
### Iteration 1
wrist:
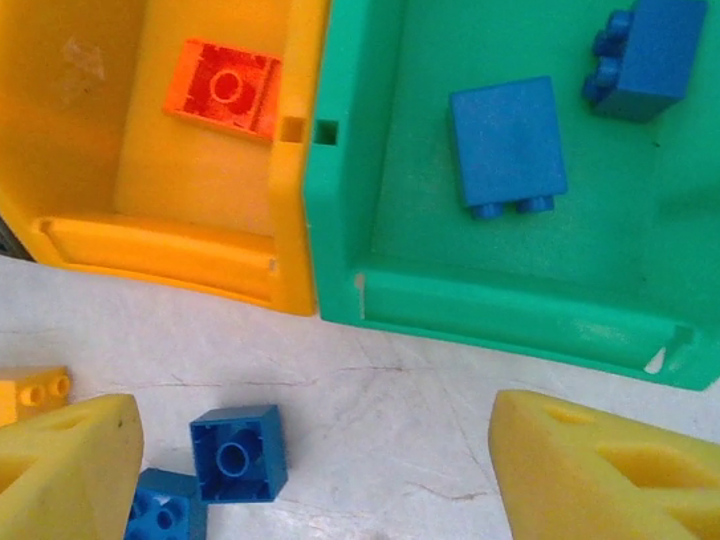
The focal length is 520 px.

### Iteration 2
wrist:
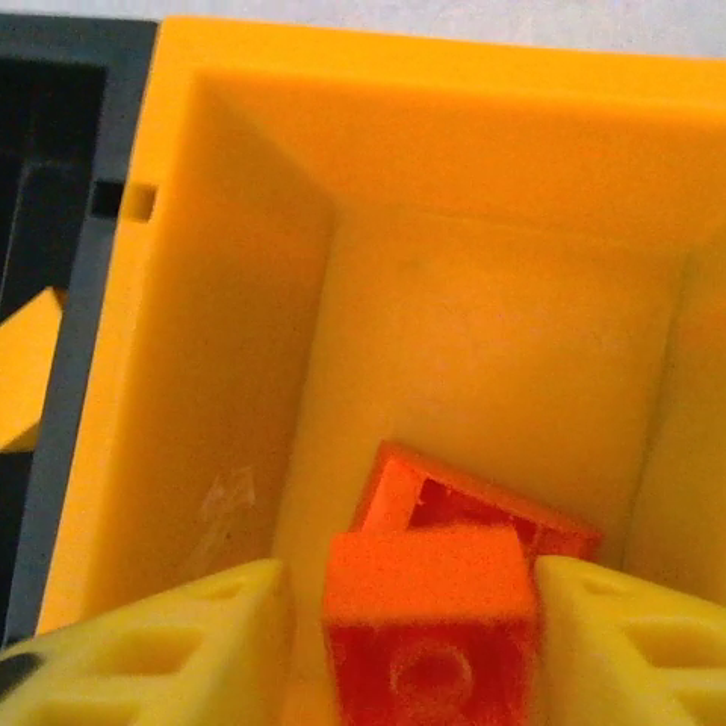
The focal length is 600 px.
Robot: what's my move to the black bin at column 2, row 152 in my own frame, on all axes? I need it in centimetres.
13.6 cm to the left, 4.9 cm up and 14.1 cm forward.

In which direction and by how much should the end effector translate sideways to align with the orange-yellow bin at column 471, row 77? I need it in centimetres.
1.0 cm to the right.

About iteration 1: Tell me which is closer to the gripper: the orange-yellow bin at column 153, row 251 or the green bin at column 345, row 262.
The green bin is the closer one.

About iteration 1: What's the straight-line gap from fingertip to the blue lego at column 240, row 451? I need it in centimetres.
Estimated at 13.1 cm.

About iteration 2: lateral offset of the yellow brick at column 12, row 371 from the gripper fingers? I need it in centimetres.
Approximately 11.3 cm to the left.

